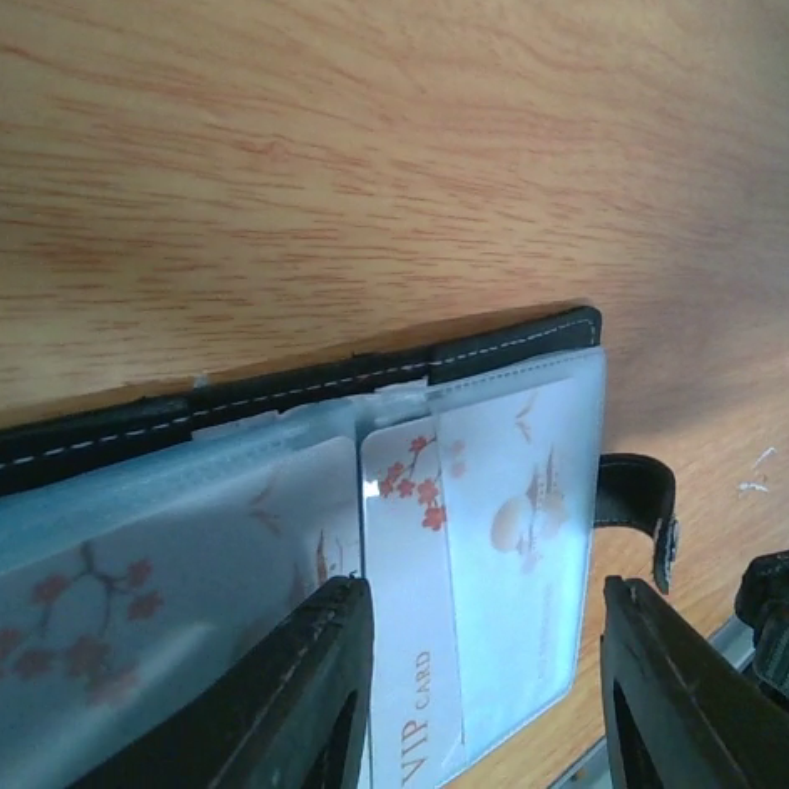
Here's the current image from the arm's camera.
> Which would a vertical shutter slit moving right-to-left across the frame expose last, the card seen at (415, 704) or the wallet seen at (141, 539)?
the wallet
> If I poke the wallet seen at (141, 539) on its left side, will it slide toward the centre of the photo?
yes
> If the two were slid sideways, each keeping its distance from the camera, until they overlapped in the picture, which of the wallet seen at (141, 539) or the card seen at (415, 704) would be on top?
the wallet
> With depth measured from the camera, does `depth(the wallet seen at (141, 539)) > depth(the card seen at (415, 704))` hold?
no
